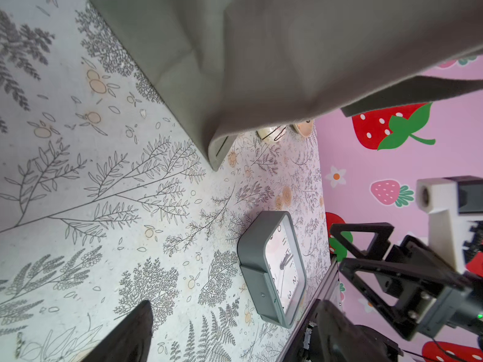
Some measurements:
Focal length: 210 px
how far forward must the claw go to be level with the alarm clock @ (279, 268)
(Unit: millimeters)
158
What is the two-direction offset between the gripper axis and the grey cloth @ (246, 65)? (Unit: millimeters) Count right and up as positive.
(6, 97)
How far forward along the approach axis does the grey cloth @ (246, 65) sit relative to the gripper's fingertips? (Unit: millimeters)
125
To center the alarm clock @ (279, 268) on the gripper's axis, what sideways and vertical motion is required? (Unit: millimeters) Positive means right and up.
(60, -143)
